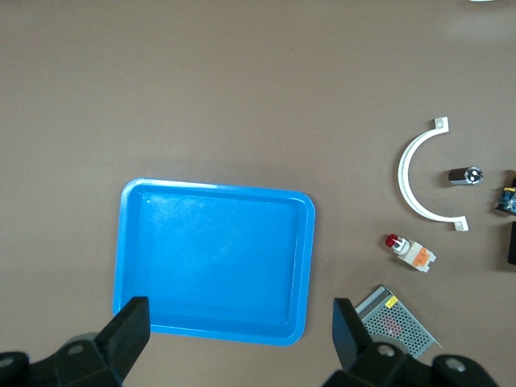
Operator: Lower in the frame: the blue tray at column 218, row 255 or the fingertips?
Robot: The fingertips are lower in the frame.
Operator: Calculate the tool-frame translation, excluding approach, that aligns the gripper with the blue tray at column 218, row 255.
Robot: The gripper should go 2.6 inches left and 3.1 inches down.
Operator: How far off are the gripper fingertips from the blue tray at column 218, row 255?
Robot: About 15.9 inches from the blue tray.
